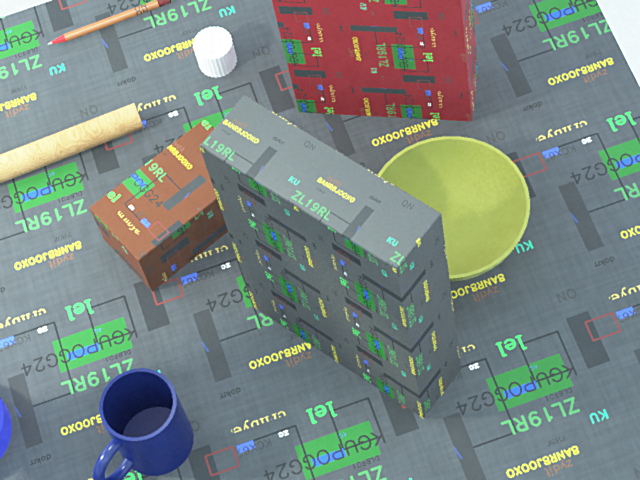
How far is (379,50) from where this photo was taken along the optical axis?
1.650 meters

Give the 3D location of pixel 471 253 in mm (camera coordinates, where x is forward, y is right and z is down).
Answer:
(1667, 135, 12)

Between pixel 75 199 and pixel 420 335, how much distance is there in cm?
42.4

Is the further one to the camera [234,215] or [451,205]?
[451,205]

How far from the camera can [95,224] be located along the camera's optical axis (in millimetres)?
1733

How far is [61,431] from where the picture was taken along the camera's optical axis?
1.638 m

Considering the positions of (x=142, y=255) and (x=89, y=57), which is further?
(x=89, y=57)

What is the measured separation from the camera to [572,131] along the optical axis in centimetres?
171.9

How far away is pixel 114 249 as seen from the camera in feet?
5.609

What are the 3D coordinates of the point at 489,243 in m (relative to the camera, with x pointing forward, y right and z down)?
(1.669, 0.151, 0.003)

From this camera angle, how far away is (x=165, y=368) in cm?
165.5

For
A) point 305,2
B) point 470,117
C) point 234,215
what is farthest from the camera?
point 470,117

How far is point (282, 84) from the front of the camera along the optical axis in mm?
1781

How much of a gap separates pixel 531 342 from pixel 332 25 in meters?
0.325

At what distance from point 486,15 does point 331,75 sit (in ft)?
0.614

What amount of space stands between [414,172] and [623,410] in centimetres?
28.7

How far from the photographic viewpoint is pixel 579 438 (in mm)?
1578
